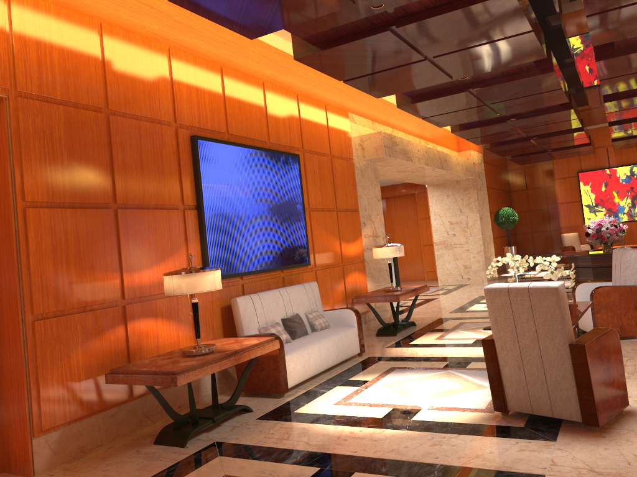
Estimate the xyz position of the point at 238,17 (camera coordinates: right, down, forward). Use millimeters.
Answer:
(-652, -1624, 4495)

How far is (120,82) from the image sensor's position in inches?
188

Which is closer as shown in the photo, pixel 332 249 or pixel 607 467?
pixel 607 467

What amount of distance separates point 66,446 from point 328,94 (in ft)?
19.4

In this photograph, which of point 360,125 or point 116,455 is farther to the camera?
point 360,125

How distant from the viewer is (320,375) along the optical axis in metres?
5.83

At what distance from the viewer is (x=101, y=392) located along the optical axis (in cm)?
424

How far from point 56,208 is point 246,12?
6.93ft

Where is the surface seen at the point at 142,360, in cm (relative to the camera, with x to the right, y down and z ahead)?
(-139, 114, 436)

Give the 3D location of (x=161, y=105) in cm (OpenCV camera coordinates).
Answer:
(-147, -105, 517)

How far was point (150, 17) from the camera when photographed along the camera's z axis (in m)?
5.22

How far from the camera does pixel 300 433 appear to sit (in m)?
4.05

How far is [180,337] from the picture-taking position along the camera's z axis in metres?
5.03

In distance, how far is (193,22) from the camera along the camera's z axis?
577 cm

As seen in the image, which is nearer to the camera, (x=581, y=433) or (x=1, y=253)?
(x=581, y=433)

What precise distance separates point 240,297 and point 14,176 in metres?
2.39

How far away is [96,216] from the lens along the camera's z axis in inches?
173

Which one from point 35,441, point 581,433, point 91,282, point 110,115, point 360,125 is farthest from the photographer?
point 360,125

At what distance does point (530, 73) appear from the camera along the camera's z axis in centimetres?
723

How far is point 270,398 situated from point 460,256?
10453 millimetres

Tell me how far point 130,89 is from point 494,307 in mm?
3533

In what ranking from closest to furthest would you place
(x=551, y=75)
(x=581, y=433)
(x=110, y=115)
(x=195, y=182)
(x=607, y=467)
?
(x=607, y=467) → (x=581, y=433) → (x=110, y=115) → (x=195, y=182) → (x=551, y=75)

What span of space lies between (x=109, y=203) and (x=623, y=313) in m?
5.34
